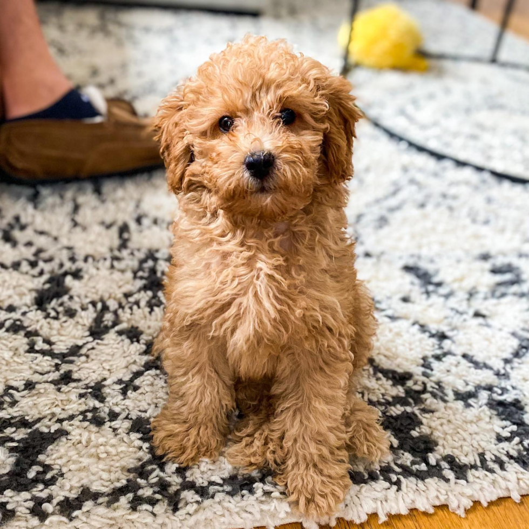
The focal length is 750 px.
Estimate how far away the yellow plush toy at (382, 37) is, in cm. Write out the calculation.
Edge pixels: (337, 38), (422, 38)
Actual span ~ 15.5 cm
Apparent span = 422 - 337 = 85 px
Distance from the camera = focal length * actual span / apparent span = 750 * 15.5 / 85 = 136.8 cm
